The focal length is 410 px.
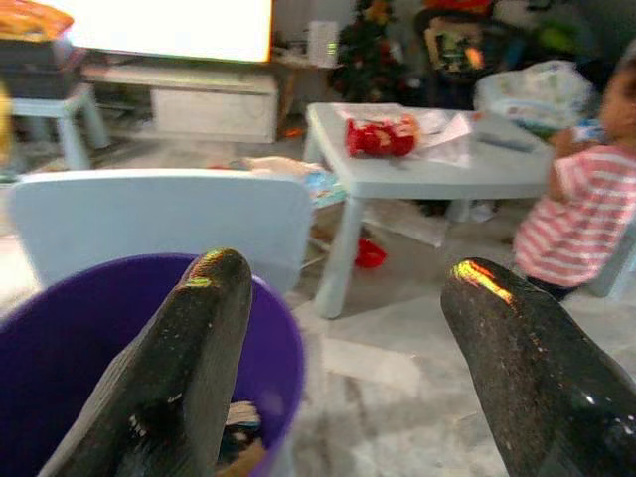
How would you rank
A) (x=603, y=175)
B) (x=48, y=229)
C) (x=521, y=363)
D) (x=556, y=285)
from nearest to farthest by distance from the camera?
(x=521, y=363) < (x=48, y=229) < (x=603, y=175) < (x=556, y=285)

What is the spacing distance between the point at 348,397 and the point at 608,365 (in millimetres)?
1015

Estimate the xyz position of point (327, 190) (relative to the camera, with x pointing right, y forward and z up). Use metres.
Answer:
(0.014, 1.113, 0.124)

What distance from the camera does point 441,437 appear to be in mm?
944

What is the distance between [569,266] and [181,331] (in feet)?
3.86

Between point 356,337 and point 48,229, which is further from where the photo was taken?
point 356,337

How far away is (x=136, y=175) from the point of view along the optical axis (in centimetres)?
51.2

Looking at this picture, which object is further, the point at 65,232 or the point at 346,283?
the point at 346,283

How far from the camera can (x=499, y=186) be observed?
40.42 inches

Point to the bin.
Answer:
(61, 338)

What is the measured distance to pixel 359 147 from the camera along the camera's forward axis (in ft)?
3.32

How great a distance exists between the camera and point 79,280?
427 millimetres

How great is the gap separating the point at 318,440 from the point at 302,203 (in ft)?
2.00

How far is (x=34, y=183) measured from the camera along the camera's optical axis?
0.48m

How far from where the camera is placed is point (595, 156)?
0.90 metres

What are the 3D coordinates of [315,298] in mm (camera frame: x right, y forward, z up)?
(-20, 1203, -189)

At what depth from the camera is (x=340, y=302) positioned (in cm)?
116.7

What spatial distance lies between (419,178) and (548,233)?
1.207 feet
